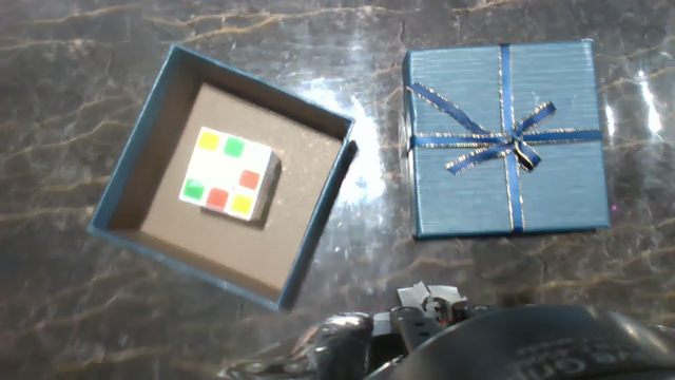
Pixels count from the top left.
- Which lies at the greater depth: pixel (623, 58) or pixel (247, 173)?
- Pixel (623, 58).
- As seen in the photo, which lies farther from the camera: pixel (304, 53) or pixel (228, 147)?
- Pixel (304, 53).
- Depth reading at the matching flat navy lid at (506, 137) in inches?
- 15.0 inches.
